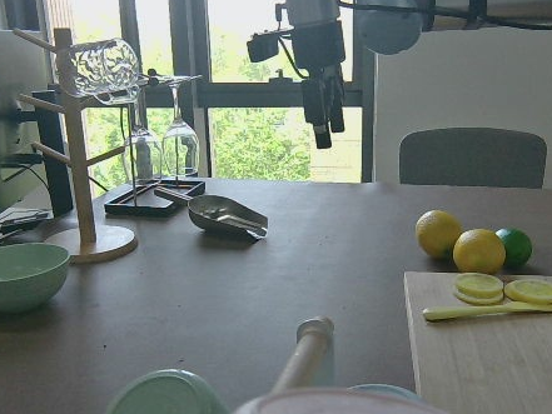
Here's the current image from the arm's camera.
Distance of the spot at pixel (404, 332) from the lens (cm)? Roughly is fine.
65 centimetres.
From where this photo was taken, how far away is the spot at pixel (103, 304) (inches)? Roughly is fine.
29 inches.
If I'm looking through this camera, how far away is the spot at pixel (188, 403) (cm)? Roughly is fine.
27 centimetres.
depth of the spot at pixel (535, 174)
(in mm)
1772 millimetres.
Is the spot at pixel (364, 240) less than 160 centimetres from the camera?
Yes.
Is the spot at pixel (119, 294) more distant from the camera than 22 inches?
Yes.
